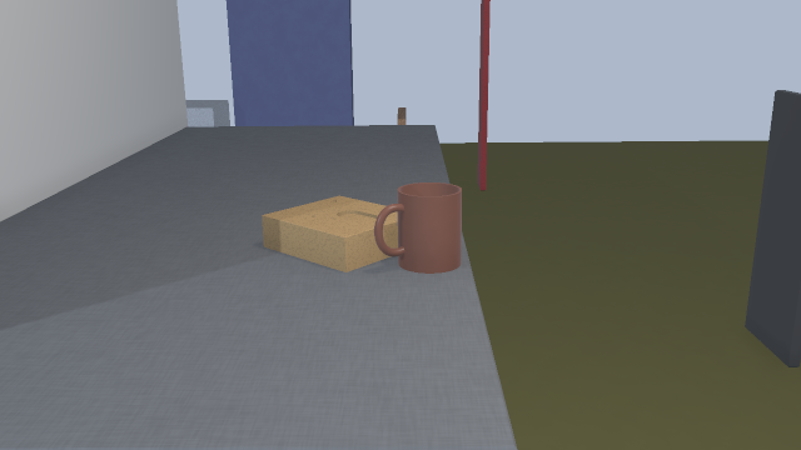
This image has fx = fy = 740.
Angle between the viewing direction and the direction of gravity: 74°
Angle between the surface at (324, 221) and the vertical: 90°
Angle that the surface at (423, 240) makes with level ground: 90°
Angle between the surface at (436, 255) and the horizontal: 90°
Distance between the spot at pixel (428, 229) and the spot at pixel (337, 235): 4 inches
